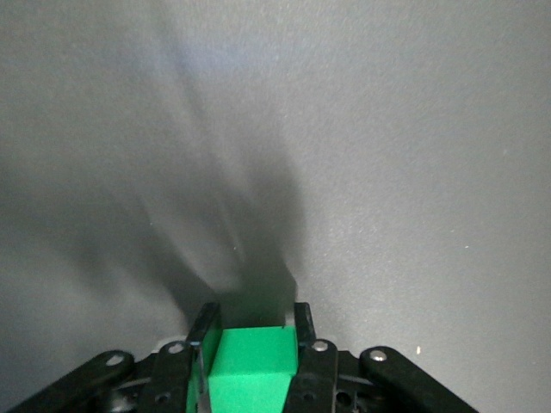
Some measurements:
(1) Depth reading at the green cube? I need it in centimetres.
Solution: 12.4 centimeters
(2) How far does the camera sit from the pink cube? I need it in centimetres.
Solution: Not visible
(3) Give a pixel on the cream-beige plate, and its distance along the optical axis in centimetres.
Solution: No cream-beige plate visible
